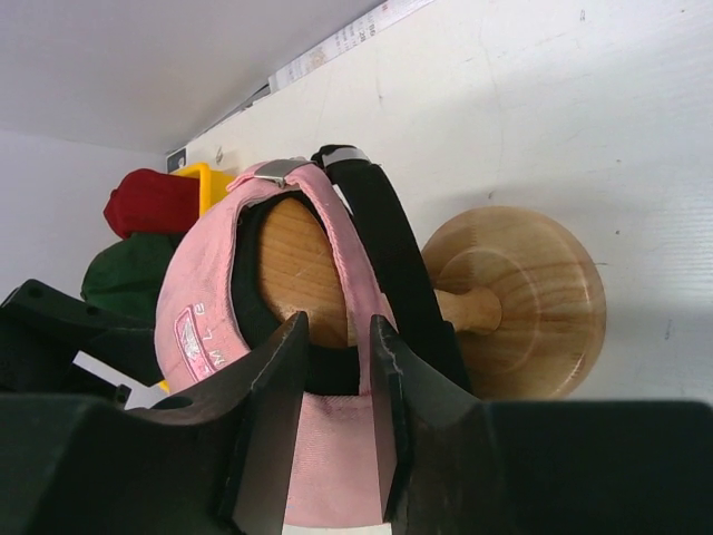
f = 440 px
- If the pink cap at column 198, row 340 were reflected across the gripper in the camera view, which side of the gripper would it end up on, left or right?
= right
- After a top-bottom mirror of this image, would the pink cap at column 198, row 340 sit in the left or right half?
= left
